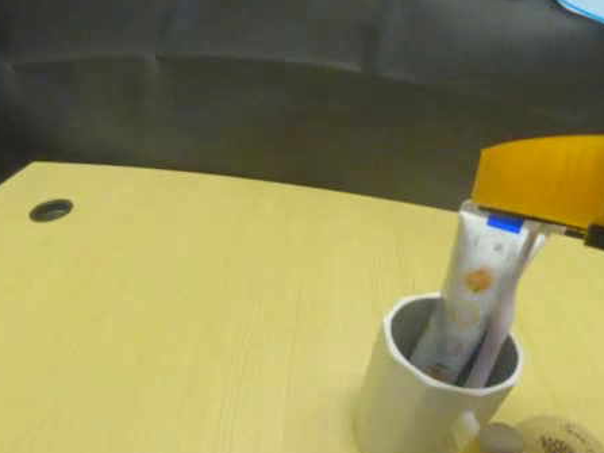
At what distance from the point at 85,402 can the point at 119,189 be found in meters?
0.396

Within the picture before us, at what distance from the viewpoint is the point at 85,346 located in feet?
1.020

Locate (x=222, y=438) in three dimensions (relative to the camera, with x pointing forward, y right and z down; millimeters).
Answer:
(249, -60, 151)

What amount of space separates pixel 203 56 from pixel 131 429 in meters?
0.564

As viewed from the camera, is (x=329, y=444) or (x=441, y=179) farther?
(x=441, y=179)

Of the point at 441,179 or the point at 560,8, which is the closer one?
the point at 560,8

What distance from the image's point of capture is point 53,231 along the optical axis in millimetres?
468

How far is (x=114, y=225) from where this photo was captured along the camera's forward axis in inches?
19.50

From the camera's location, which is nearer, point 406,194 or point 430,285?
point 430,285

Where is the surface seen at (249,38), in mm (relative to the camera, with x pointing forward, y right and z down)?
(579, -92, -311)

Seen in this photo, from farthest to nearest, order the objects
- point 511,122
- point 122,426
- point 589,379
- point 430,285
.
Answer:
1. point 511,122
2. point 430,285
3. point 589,379
4. point 122,426

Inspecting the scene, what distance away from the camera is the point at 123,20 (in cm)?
57.8

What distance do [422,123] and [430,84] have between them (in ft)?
0.228

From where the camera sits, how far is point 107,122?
0.678 meters

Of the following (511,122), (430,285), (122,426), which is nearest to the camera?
(122,426)

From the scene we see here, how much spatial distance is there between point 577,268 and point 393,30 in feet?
1.545

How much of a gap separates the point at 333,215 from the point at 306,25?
1.031 feet

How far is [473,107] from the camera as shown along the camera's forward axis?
581 millimetres

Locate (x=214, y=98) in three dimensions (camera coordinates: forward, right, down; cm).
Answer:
(63.6, -14.3, -22.5)

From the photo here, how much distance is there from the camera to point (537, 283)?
1.551 feet

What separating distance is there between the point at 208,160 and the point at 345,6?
0.337 m

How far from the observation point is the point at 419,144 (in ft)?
2.054

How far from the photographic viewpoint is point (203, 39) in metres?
0.587
